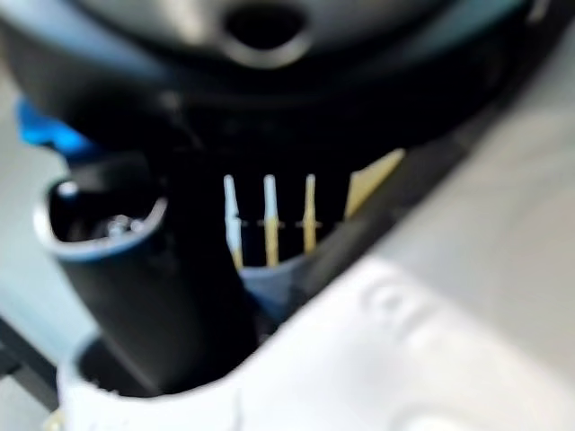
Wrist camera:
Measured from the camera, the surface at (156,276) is 5.8 cm away.
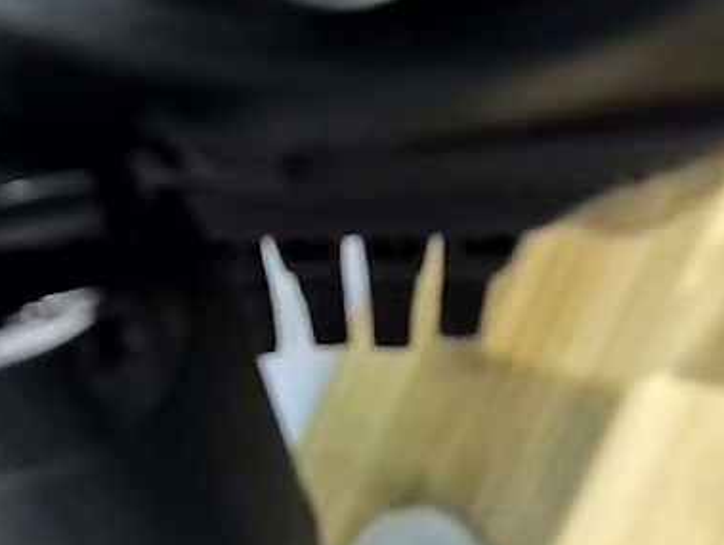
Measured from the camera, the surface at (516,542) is 21.6 cm away.
